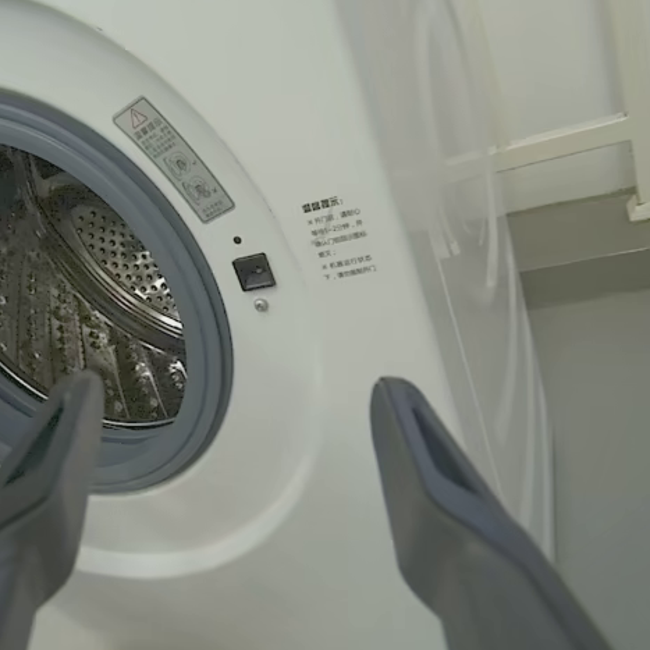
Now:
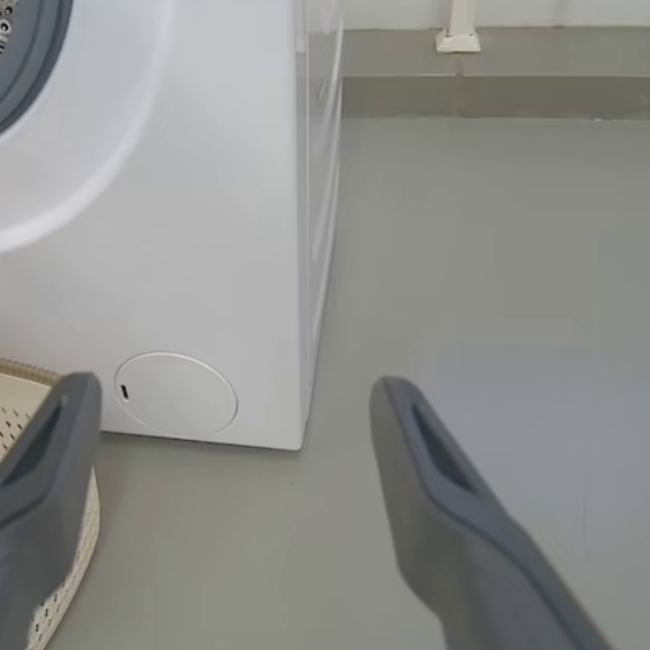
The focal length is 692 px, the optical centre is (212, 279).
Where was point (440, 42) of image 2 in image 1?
[632, 211]
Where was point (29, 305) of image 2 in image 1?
[235, 616]
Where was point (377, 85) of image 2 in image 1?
[572, 270]
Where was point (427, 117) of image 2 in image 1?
[638, 291]
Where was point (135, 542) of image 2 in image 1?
out of view
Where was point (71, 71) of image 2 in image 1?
[241, 417]
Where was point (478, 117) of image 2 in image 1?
out of view
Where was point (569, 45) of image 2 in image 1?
out of view
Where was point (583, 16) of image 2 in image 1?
out of view
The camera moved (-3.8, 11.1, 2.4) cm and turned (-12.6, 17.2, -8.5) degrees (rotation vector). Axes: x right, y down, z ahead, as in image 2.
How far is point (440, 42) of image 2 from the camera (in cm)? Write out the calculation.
Same point in image 1: (632, 211)
Lens distortion: small
With the camera's turn undone = (632, 211) rotated by (12.6, -17.2, 8.5) degrees = (410, 114)
Disparity in y = 114 − 42 = 72 px
Pixels from centre = 114 − 279 = -165 px
Depth = (focal length × move down − pixels from centre × move ahead) / disparity = (692 × 11.1 − (-165) × 2.4) / 72 = (7681.2 − (-396)) / 72 = 8077.2 / 72 = 112.2 cm
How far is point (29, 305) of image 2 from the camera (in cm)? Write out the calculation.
Same point in image 1: (235, 616)
Lens distortion: small
With the camera's turn undone = (235, 616) rotated by (12.6, -17.2, 8.5) degrees = (-9, 438)
Disparity in y = 438 − 305 = 133 px
Pixels from centre = 438 − 279 = 159 px
Depth = (focal length × move down − pixels from centre × move ahead) / disparity = (692 × 11.1 − 159 × 2.4) / 133 = (7681.2 − 381.6) / 133 = 7299.6 / 133 = 54.9 cm
